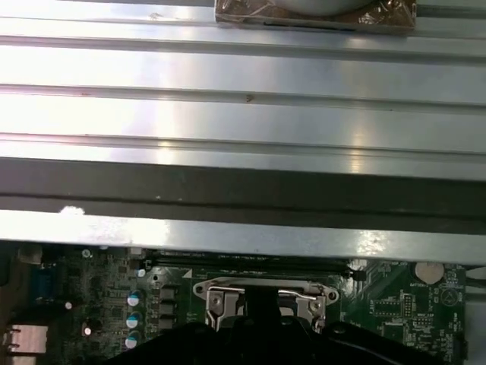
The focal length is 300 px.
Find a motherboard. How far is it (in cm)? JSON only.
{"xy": [395, 305], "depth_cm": 21.3}
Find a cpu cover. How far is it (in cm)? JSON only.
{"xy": [221, 300], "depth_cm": 20.7}
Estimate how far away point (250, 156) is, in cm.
24.3
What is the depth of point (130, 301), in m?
0.204
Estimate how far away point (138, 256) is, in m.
0.200
